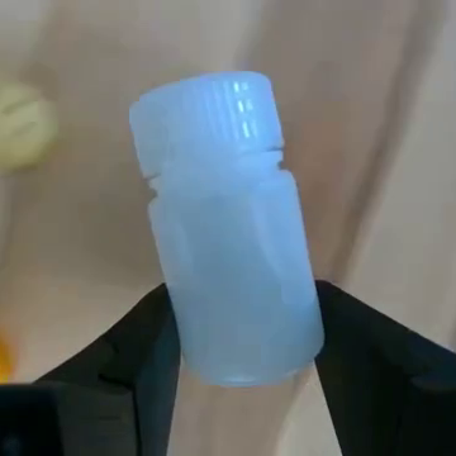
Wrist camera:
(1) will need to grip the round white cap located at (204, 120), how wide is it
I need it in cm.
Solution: 1.7 centimetres
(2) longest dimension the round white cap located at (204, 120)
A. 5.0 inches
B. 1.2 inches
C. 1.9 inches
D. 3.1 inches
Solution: B
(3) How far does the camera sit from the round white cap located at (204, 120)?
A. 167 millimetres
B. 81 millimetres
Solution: B
